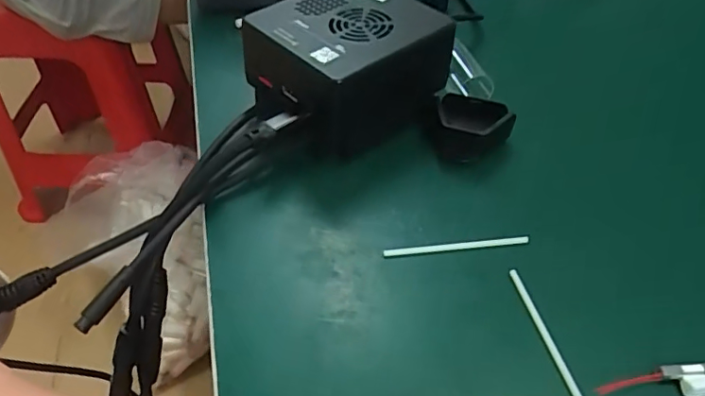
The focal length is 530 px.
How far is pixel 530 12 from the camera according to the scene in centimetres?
43.4

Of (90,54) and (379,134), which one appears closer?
(379,134)

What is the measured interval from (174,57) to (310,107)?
1.043 m

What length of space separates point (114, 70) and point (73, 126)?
1.642 ft

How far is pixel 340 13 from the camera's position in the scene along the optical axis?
0.857 ft

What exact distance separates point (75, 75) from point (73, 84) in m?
0.032

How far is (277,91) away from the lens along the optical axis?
25.9 centimetres

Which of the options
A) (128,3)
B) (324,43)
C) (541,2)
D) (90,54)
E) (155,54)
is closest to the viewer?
(324,43)

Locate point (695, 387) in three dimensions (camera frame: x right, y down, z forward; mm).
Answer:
(112, 62, 183)

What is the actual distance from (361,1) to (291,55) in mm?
58

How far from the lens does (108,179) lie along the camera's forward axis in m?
0.970

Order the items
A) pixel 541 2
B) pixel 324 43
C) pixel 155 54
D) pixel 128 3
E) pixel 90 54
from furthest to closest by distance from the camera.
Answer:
pixel 155 54 > pixel 90 54 > pixel 128 3 > pixel 541 2 > pixel 324 43

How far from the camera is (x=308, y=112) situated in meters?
0.243

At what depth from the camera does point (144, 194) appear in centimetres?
97.4

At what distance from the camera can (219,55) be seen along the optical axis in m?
0.331

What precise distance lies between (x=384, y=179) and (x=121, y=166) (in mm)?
816

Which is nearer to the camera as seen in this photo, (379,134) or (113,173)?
(379,134)

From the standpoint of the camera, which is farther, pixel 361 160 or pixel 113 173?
pixel 113 173

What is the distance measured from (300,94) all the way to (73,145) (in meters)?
1.325

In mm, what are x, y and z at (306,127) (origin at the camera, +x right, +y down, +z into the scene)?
(-22, -33, 249)

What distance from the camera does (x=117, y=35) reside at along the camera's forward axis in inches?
32.62

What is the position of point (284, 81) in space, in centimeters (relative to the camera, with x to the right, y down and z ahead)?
(-3.2, -5.5, 25.2)

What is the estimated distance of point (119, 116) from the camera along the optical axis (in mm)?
983
